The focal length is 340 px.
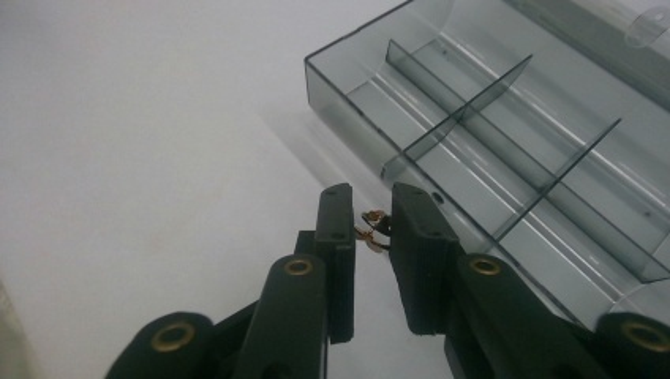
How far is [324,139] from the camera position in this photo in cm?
19.6

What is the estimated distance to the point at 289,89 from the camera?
0.211 meters

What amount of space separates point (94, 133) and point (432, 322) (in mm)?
204

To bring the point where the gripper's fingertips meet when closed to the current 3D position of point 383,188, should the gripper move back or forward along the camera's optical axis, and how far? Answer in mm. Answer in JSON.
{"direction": "forward", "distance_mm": 71}

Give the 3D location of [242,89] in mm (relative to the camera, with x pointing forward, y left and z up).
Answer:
(209, 56, 62)

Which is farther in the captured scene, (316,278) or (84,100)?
(84,100)

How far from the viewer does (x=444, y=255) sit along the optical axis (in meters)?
0.072

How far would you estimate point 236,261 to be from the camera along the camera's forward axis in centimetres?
16.4

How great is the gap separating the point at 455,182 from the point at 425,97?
0.184 feet

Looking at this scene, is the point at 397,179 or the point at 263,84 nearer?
the point at 397,179

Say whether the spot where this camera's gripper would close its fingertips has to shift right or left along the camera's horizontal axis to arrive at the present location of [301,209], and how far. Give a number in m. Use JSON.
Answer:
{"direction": "left", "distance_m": 0.026}

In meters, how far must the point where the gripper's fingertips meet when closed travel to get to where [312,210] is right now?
0.068

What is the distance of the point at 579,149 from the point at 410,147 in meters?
0.105

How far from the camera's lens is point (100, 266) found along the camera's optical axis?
160 millimetres

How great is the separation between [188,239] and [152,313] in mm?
36

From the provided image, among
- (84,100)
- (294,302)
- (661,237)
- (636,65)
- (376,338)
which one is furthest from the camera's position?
(636,65)

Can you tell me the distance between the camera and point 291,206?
0.177 m

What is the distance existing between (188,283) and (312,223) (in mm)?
64

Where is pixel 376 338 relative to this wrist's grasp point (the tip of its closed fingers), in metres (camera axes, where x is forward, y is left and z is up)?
(0.039, -0.010, -0.058)

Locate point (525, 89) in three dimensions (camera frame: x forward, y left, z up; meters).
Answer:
(0.209, -0.118, 0.062)

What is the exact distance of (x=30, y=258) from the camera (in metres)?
0.161

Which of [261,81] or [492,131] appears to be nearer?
[492,131]

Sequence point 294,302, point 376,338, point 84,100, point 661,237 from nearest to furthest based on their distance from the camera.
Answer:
point 294,302 < point 376,338 < point 661,237 < point 84,100

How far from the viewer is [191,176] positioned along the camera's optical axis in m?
0.182

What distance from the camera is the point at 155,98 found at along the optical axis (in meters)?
0.203

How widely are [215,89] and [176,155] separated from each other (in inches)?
1.95

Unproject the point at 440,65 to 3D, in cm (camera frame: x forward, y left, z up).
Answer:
(22.0, -6.8, 8.0)
